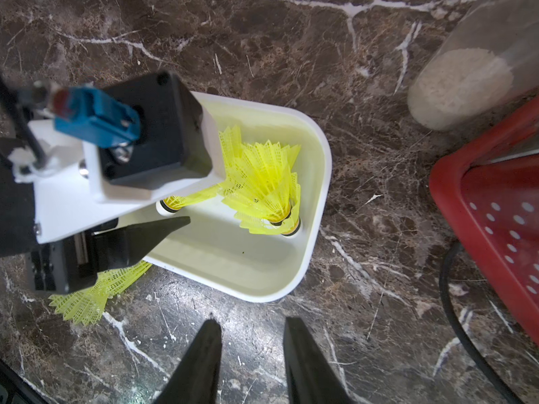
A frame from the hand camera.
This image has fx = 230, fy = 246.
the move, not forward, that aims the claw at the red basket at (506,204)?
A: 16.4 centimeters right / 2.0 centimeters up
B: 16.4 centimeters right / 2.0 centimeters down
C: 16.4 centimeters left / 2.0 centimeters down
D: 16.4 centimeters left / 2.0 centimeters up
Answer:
A
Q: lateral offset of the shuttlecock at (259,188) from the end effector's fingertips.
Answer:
0.5 centimeters right
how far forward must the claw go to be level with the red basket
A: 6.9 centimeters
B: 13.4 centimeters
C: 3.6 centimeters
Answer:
A
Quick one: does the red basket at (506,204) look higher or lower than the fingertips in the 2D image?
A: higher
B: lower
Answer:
A
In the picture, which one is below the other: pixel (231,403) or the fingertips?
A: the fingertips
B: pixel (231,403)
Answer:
B
